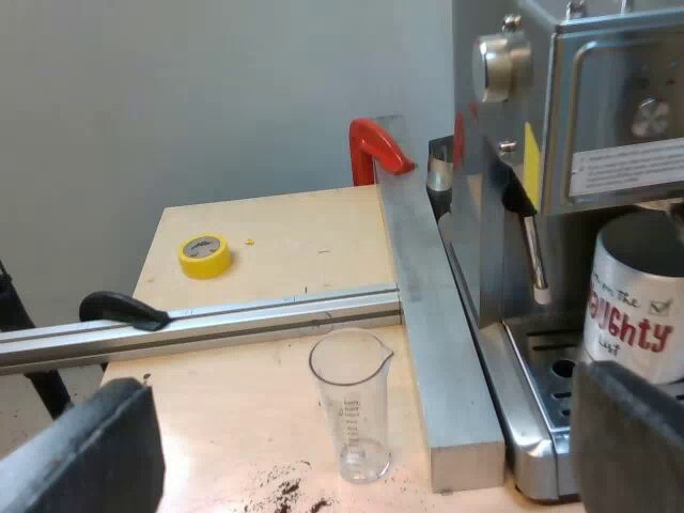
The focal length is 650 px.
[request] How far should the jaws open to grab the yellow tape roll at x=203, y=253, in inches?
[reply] 2.1 inches wide.
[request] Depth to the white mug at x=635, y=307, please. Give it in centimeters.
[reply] Close to 42.5 centimeters.
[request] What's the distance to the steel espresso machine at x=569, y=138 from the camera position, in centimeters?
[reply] Maybe 31.3 centimeters.
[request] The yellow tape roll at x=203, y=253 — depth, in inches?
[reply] Maybe 28.1 inches.
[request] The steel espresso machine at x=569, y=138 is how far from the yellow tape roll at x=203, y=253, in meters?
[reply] I'd say 0.483 meters.
